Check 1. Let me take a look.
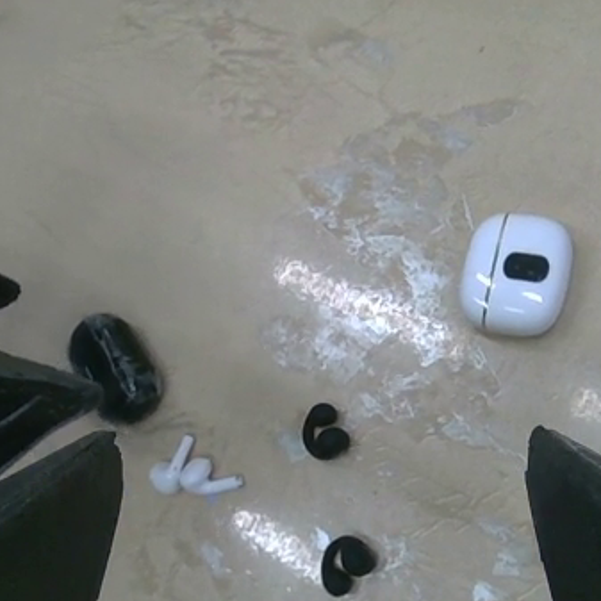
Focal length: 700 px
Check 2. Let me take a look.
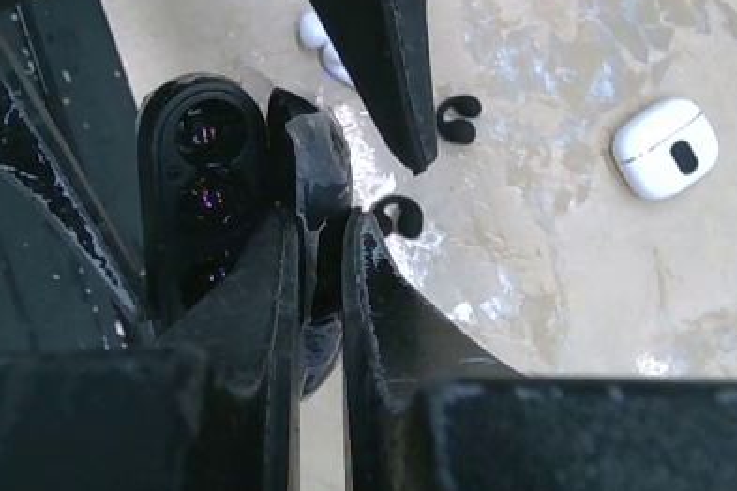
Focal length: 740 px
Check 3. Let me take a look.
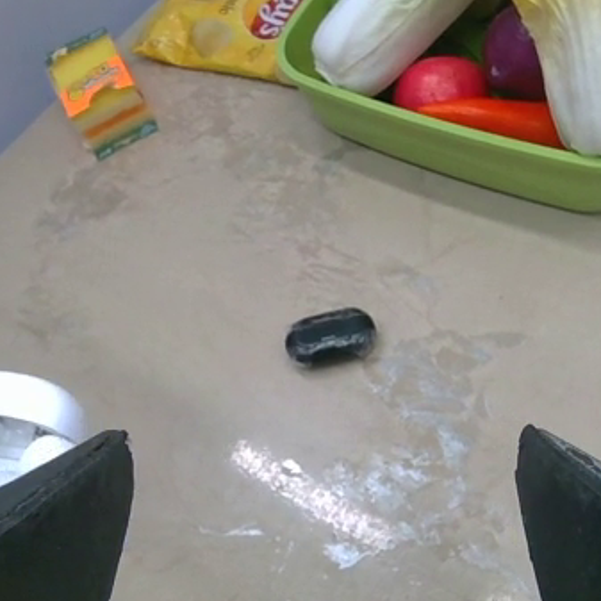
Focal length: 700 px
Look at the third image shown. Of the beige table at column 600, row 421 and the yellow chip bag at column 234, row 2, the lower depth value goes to the beige table.
